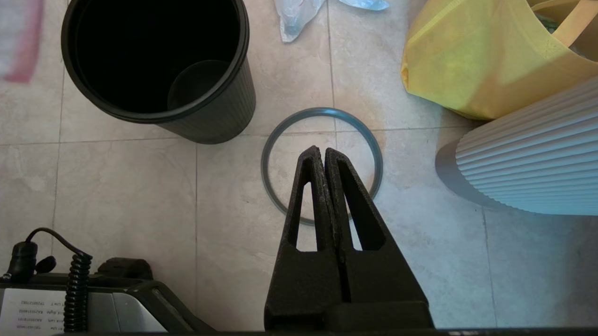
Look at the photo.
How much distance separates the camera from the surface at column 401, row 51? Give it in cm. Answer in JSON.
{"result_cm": 66.8}

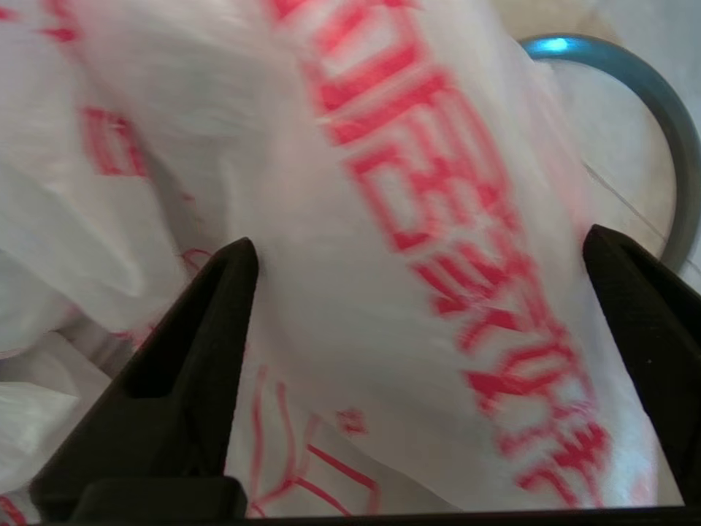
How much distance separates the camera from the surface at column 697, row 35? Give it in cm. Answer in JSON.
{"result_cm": 42.5}

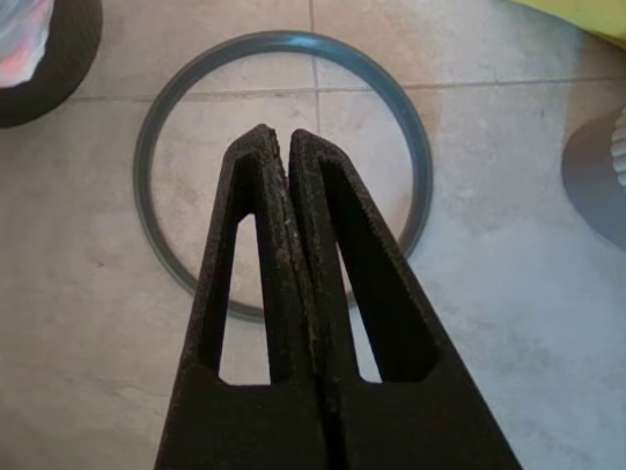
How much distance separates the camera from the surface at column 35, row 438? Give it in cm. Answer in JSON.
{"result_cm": 60.8}

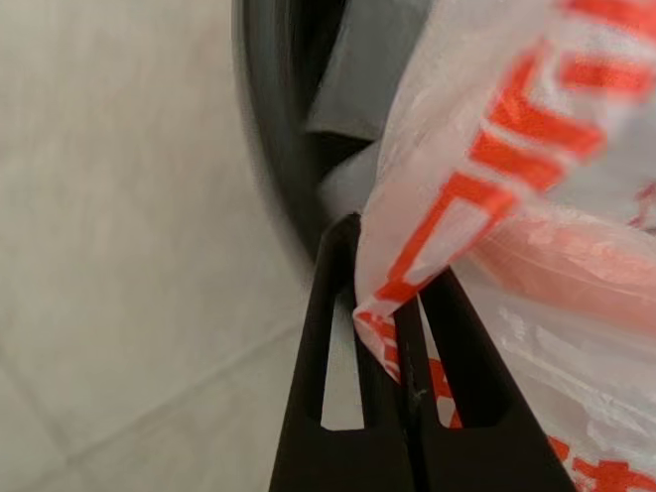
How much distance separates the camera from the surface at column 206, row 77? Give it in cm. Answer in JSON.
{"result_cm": 40.5}

